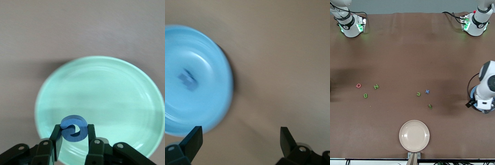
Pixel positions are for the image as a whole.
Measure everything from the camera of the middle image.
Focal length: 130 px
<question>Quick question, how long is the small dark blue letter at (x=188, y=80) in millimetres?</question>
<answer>39mm</answer>
